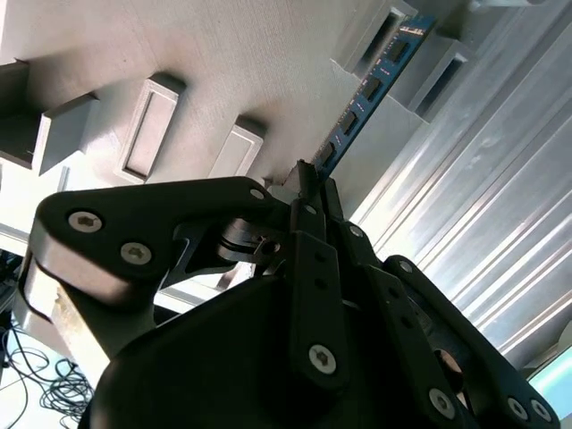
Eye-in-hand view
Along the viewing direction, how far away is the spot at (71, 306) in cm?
about 7.1 cm

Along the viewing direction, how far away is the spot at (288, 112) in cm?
about 19.0 cm

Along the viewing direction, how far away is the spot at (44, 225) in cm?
about 7.1 cm

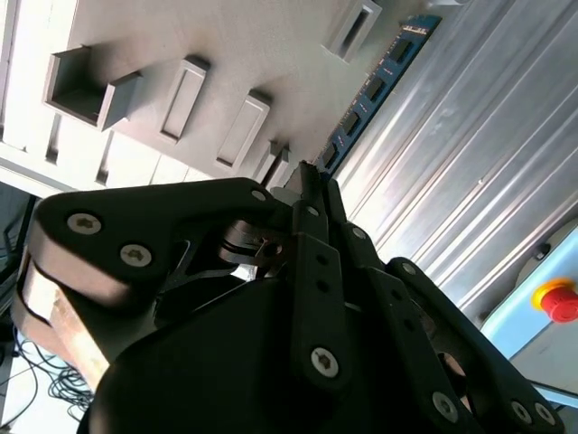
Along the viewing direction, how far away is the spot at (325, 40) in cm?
about 23.3 cm

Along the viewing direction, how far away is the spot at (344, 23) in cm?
about 21.2 cm

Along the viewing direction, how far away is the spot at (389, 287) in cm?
about 9.8 cm

